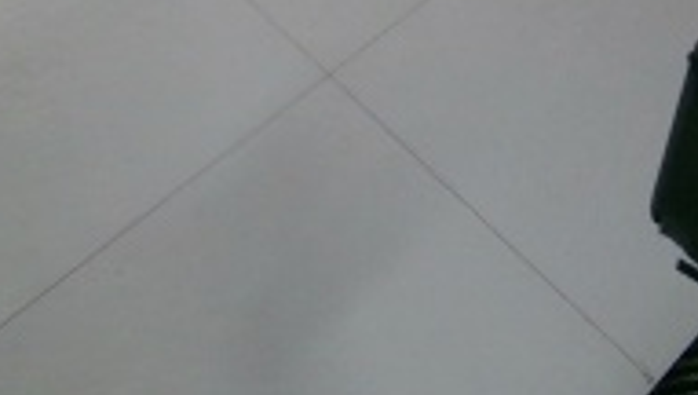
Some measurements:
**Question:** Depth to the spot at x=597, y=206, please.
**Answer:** 0.218 m

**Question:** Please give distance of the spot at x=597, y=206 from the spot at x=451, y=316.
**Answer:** 0.051 m

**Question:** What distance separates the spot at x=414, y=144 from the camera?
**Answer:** 0.215 m

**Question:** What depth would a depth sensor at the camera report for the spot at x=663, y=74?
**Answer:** 0.240 m

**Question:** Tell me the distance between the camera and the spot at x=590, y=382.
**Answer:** 0.198 m

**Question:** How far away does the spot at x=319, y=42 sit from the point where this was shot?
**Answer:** 0.222 m

